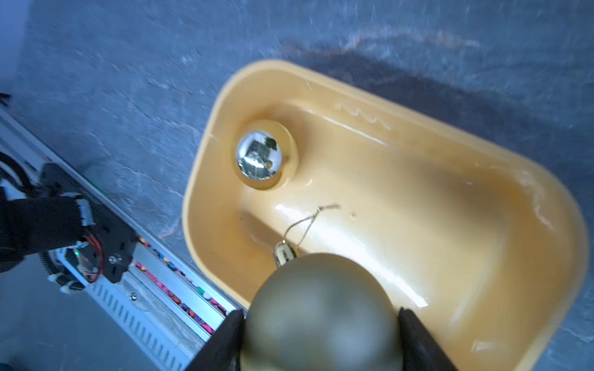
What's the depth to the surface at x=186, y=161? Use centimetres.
around 30.2 centimetres
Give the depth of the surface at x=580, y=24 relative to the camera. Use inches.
around 6.2 inches
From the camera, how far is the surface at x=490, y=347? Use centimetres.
around 15.5 centimetres
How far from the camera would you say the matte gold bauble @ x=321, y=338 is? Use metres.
around 0.071 metres
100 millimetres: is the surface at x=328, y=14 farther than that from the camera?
yes
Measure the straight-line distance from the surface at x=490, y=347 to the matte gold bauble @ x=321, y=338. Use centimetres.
around 15.7 centimetres
